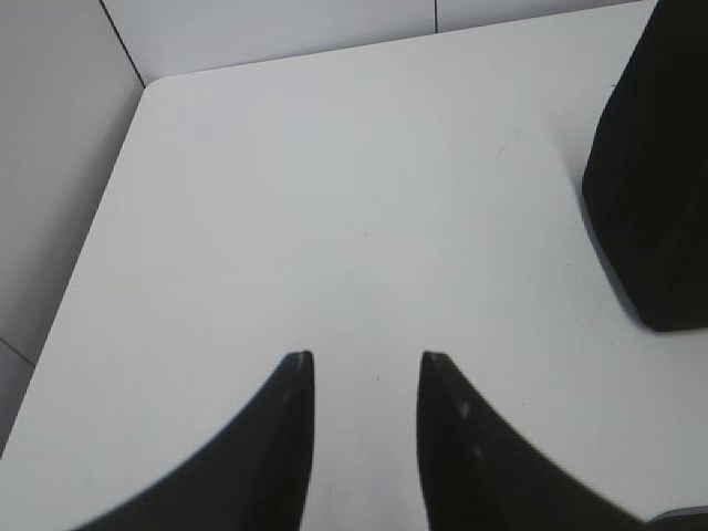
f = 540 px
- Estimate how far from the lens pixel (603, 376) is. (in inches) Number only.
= 14.0
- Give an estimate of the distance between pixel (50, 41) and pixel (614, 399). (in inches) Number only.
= 23.0
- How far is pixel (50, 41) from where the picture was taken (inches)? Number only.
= 21.1
